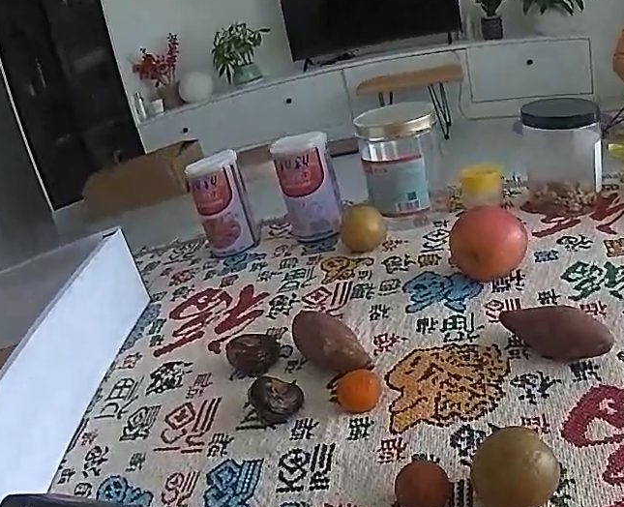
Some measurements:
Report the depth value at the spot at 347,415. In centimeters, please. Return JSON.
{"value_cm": 42.1}
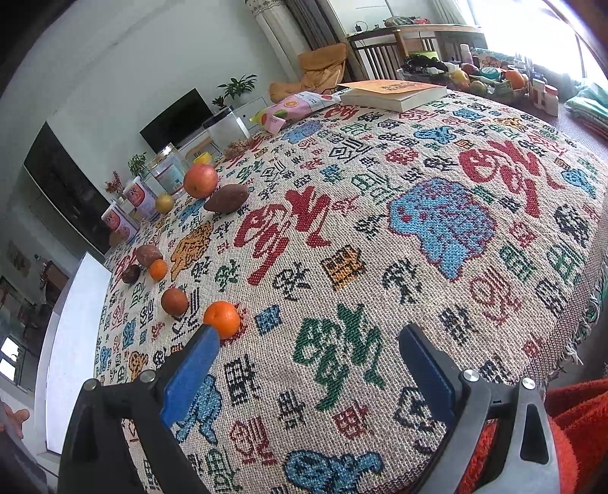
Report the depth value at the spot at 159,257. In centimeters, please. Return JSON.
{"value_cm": 32.3}
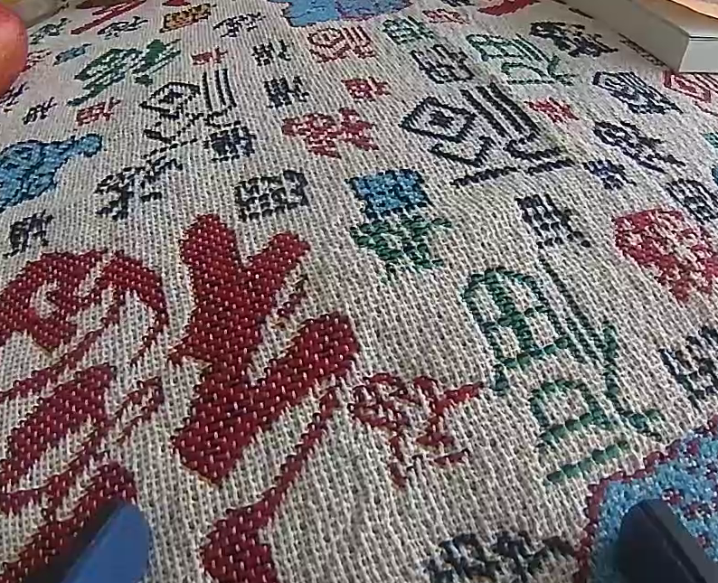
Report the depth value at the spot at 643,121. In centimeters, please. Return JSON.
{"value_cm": 21.6}
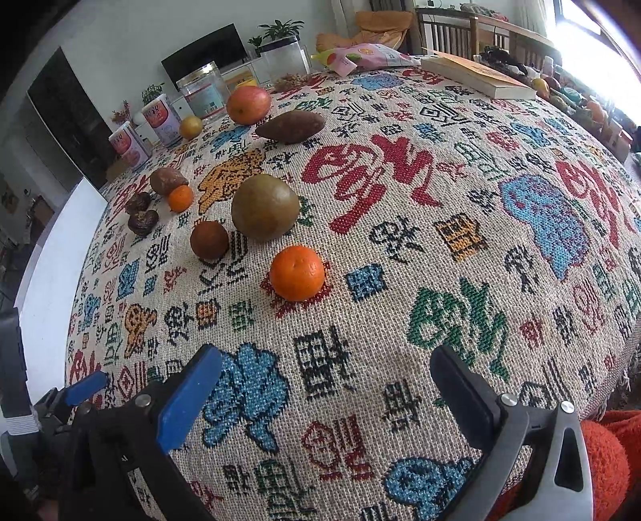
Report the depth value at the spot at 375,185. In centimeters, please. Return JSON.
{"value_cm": 19.4}
